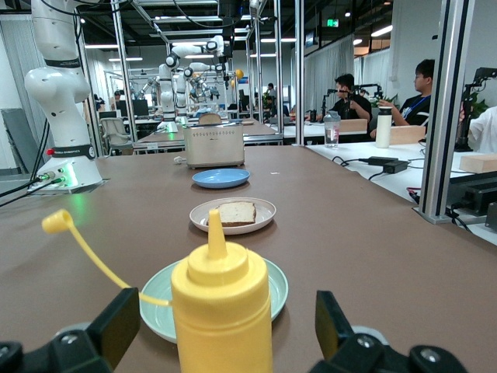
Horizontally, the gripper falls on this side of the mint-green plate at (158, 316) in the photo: right
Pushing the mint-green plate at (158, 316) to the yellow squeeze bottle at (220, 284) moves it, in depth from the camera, closer
